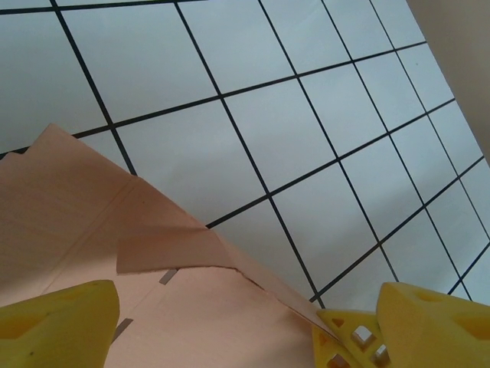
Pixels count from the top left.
1. Sideways adjustment for the dark grid at pixel (220, 96) (inches)? Roughly is fine. Return JSON. Count right as positive.
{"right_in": -1}
2. Up or down from the gripper's aim in the wrist cam: how far to the dark grid at pixel (220, 96) (inches)? Roughly is fine. Return JSON. Positive means down.
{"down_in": -1}
3. Forward distance along the approach axis, fingertips to the dark grid at pixel (220, 96) (inches)? Roughly is fine. Return JSON.
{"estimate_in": 8}
